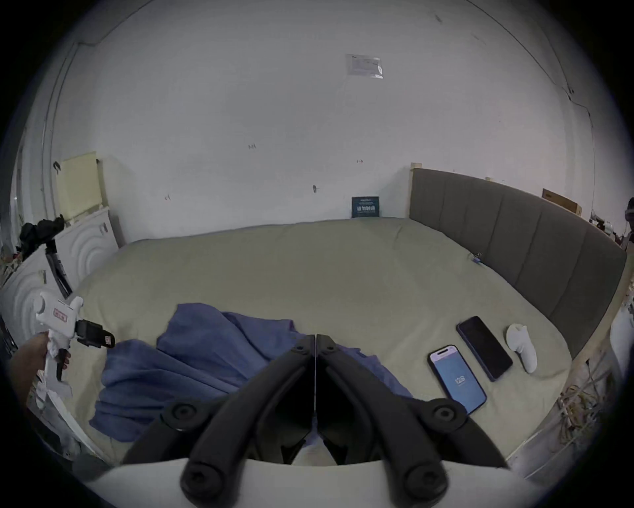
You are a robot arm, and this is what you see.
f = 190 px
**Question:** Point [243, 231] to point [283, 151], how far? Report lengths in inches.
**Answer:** 19.5 inches

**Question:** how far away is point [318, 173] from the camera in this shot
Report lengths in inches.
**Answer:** 39.7 inches

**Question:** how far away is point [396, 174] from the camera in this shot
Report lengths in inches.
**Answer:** 40.8 inches

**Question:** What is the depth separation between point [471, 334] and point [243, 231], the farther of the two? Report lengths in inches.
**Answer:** 27.2 inches

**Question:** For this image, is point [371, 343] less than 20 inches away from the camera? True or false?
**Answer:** True

